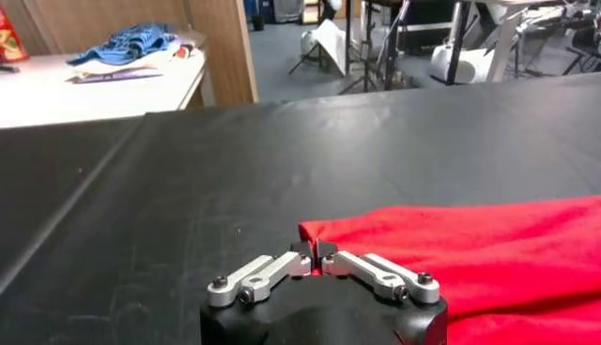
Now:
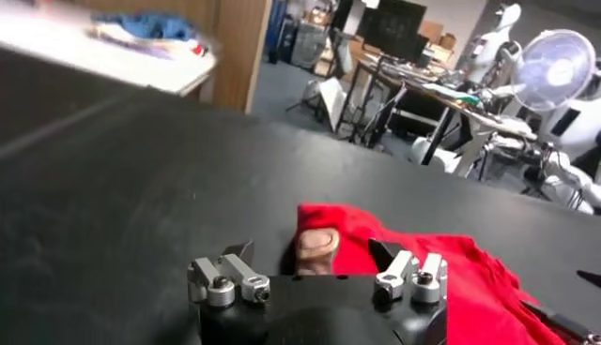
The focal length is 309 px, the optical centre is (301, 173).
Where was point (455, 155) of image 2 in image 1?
[485, 51]
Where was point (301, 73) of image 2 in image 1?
[291, 29]
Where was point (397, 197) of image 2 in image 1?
[457, 135]
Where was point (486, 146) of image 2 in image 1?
[519, 28]
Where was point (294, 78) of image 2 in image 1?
[286, 37]
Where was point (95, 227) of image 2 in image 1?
[148, 308]
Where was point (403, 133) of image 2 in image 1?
[417, 50]
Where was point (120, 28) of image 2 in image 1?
[99, 62]
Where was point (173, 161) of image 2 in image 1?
[201, 192]
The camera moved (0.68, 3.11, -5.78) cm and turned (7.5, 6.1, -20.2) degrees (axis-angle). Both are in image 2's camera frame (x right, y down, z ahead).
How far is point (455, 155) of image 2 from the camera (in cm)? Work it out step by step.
In image 1: (485, 51)
Lens distortion: small
Without the rotation = (485, 51) rotated by (-7.5, -6.1, 20.2) degrees = (460, 159)
Parallax in x = 460 - 455 = 5 px, too small to triangulate
Depth by eye ≈ 279.9 cm
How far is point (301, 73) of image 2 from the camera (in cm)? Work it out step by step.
In image 1: (291, 29)
Lens distortion: small
Without the rotation = (291, 29) rotated by (-7.5, -6.1, 20.2) degrees = (301, 74)
Parallax in y = 74 - 73 = 1 px, too small to triangulate
Depth by eye ≈ 541.9 cm
